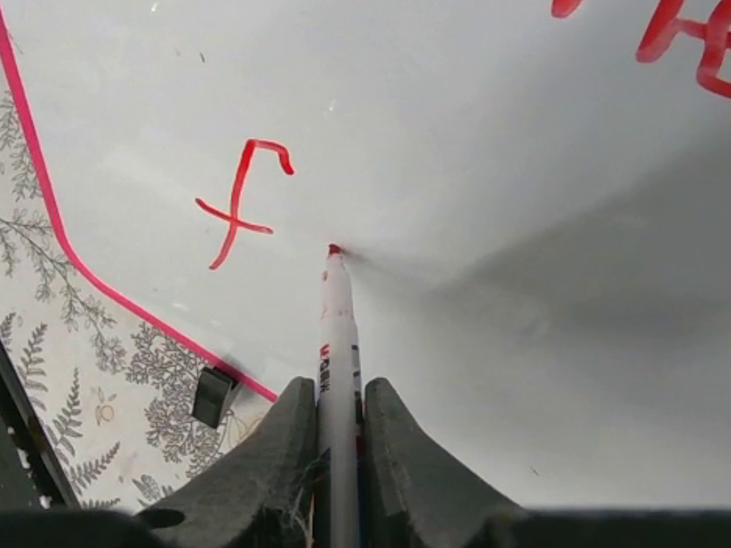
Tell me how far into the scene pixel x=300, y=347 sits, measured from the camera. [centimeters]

~24.1 centimeters

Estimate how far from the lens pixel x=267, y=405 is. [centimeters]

~30.6 centimeters

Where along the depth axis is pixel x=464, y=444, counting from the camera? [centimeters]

~22.5 centimeters

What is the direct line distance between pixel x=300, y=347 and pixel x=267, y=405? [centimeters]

~7.7 centimeters

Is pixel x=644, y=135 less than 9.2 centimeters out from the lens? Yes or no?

no

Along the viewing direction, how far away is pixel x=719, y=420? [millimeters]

~160 millimeters

